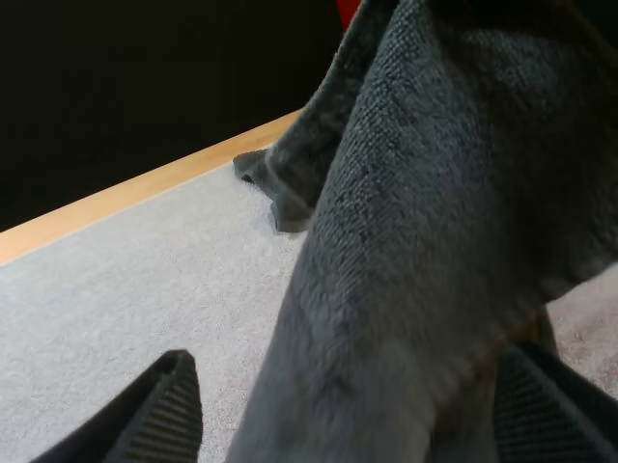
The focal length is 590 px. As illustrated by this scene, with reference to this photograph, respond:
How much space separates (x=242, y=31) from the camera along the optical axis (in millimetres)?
872

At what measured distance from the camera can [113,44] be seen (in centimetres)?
76.1

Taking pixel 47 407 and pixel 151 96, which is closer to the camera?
pixel 47 407

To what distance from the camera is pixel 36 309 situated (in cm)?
55.1

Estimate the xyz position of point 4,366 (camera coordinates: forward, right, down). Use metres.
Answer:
(0.503, -0.270, 0.105)

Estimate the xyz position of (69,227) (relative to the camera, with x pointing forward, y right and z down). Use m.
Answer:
(0.644, -0.275, -0.016)

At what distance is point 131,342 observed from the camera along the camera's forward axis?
51.7cm

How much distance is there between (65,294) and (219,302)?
150 mm

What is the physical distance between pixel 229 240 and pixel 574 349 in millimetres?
342

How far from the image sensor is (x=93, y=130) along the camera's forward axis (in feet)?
2.60

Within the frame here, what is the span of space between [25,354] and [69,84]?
1.259 feet

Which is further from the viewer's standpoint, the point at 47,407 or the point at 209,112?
the point at 209,112

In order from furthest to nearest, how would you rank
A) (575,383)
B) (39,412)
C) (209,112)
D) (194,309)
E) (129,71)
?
1. (209,112)
2. (129,71)
3. (194,309)
4. (39,412)
5. (575,383)

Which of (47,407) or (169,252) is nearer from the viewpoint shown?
(47,407)

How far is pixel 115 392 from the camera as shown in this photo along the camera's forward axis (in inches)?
18.88

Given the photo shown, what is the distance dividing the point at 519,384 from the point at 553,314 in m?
0.47

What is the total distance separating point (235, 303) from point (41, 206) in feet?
1.24

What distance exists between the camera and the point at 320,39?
38.13 inches

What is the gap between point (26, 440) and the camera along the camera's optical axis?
44.9cm

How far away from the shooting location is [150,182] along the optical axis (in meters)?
0.70

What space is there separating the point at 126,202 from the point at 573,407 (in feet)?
2.14

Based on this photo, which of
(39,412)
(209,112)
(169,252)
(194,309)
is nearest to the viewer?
(39,412)

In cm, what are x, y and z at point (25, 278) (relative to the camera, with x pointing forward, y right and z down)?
(58.3, -29.1, 3.5)
